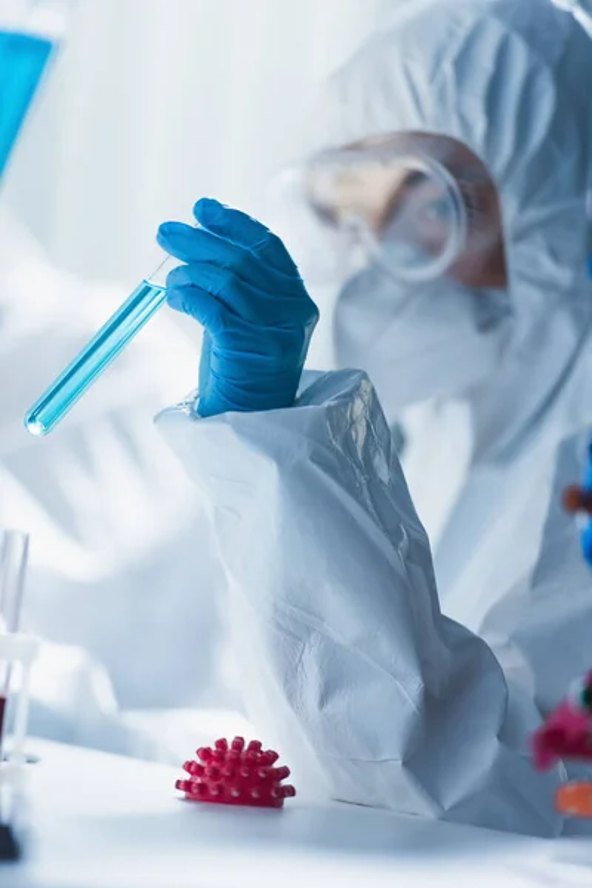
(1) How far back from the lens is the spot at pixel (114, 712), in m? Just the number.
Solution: 1.51
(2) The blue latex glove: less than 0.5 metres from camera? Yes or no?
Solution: no
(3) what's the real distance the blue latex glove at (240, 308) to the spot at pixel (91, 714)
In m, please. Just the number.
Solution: 0.38
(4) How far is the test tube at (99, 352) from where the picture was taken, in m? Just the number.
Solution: 1.23
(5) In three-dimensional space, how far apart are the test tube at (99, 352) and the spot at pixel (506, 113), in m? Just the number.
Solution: 0.58
